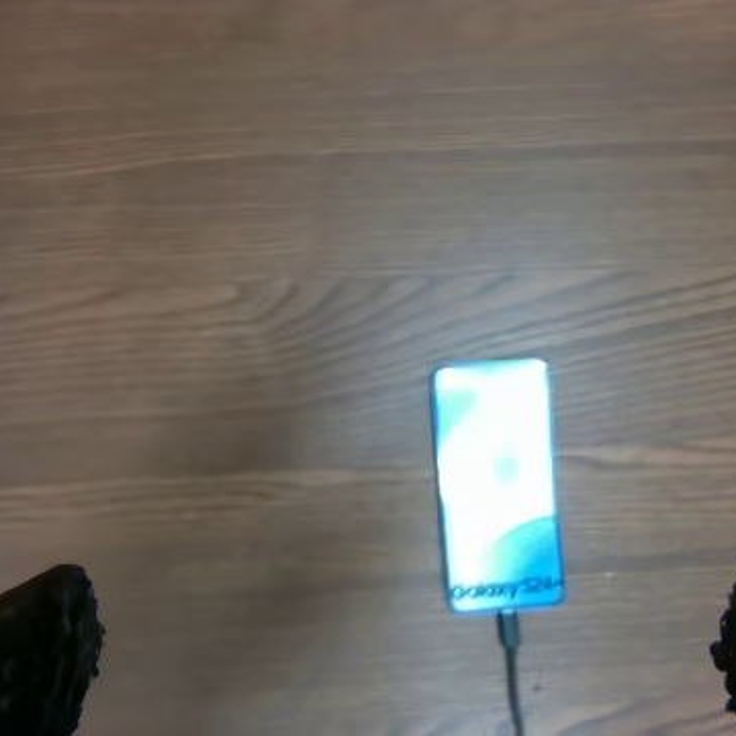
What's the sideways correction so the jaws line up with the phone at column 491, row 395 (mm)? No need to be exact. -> Best guess: 45 mm to the right.
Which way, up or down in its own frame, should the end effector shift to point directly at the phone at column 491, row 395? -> Move the gripper down.
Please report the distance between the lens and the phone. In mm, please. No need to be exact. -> Roughly 435 mm from the viewpoint.
